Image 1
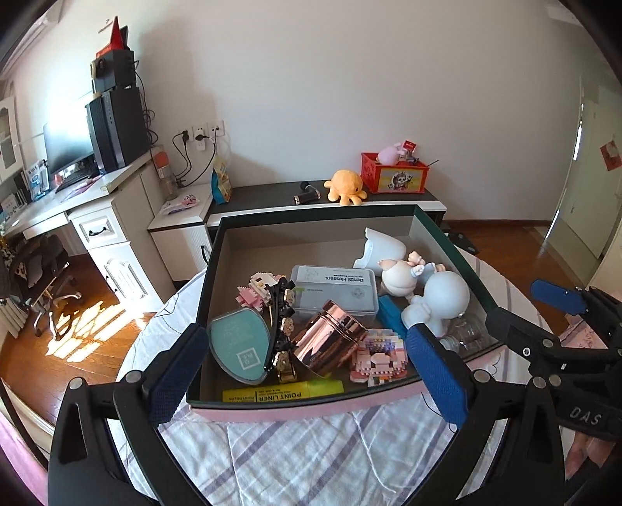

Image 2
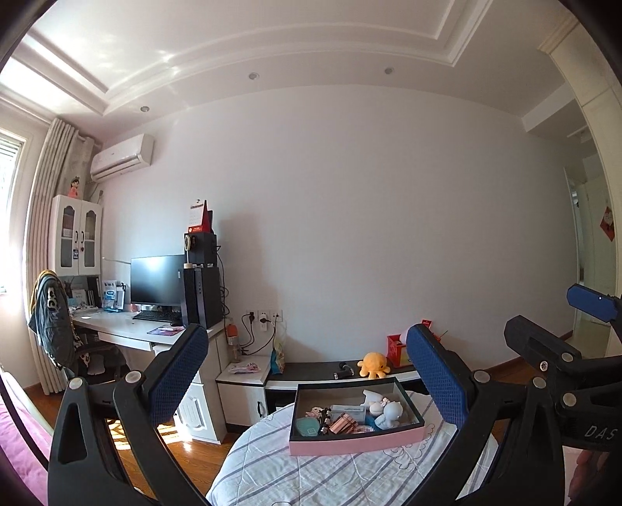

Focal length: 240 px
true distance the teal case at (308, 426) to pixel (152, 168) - 2.241 m
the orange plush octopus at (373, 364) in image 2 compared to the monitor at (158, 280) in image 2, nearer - the orange plush octopus
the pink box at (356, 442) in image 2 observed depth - 0.363 m
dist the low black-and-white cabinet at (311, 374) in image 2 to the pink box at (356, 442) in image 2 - 1.098 m
